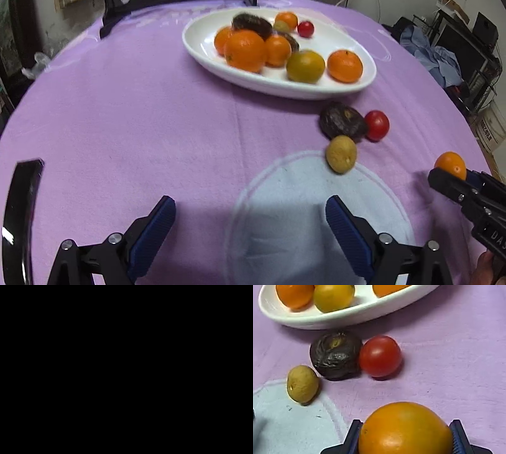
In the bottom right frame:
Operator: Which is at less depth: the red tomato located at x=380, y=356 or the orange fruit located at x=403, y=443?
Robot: orange fruit
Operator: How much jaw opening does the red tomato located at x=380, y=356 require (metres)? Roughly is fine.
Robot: 0.03
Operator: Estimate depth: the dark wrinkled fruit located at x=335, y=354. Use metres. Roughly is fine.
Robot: 0.19
